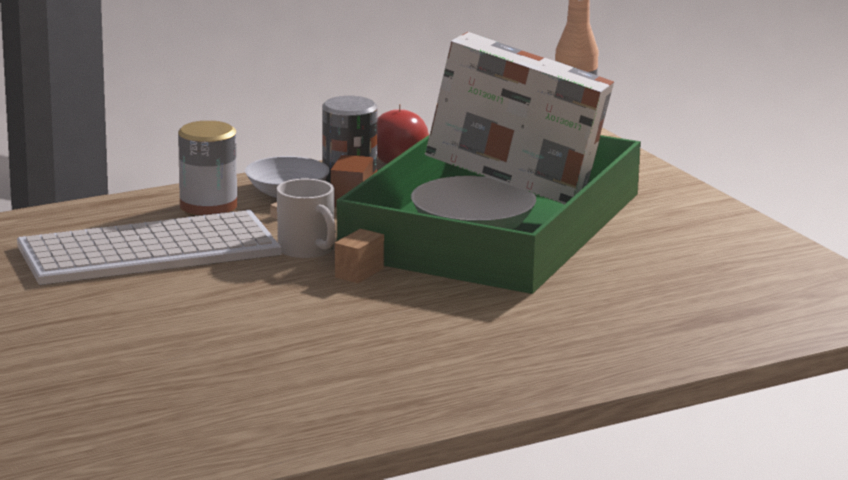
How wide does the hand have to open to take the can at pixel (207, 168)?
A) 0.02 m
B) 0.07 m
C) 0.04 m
B
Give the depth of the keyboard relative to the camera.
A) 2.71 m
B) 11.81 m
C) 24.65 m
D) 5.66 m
A
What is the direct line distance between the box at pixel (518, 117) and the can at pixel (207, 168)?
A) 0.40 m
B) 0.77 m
A
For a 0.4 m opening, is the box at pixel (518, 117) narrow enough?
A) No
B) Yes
B
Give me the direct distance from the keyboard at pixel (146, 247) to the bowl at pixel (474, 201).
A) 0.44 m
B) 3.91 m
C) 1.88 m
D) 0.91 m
A
